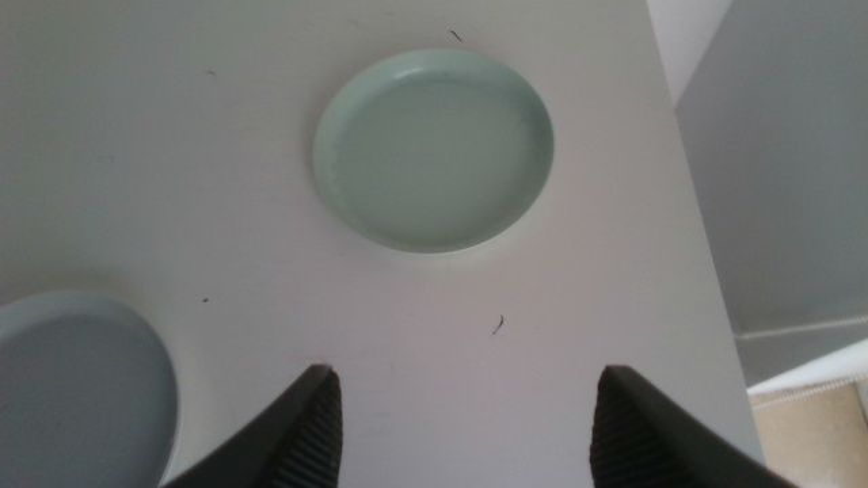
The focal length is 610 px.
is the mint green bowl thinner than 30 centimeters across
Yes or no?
yes
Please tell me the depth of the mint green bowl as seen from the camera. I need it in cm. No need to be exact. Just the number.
49
